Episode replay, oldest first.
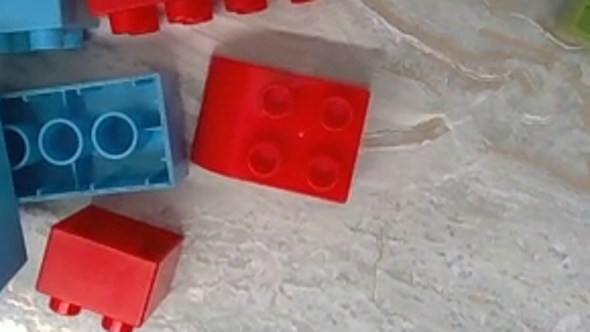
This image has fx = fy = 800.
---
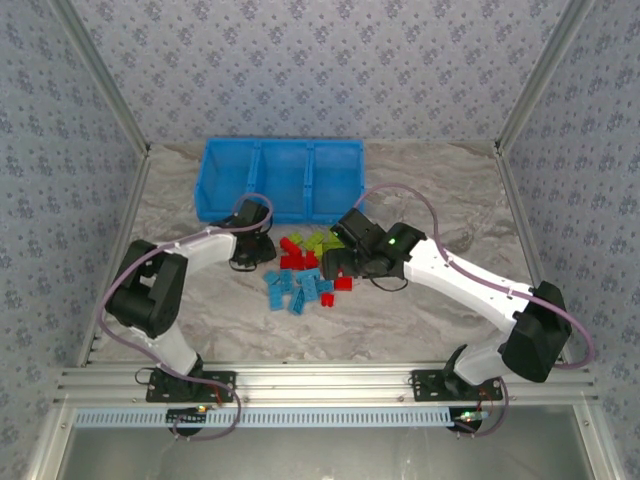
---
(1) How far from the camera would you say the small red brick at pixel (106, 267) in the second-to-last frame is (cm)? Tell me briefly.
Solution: Approximately 21.3 cm.
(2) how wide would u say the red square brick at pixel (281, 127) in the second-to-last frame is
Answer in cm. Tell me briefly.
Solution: Close to 3.2 cm.
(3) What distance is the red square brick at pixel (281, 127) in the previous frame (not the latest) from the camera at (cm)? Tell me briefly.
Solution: I'd estimate 21.6 cm.
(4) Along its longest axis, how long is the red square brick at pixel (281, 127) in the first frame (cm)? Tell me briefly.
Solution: I'd say 4.5 cm.
